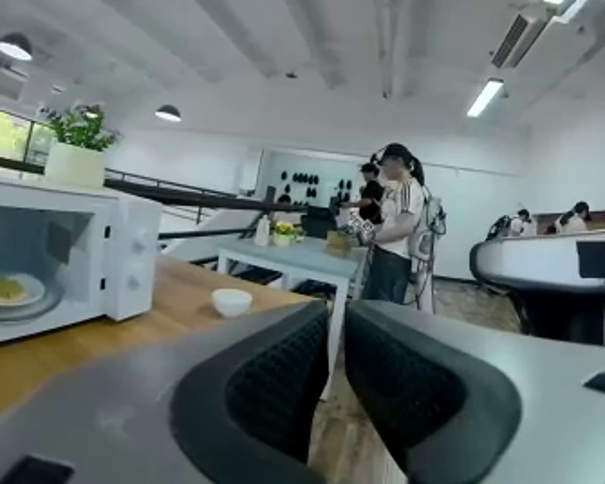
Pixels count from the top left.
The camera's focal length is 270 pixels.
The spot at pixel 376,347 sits 0.10 meters from the camera.
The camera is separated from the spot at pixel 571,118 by 2.58 meters.
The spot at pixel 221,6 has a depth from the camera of 2.87 meters.
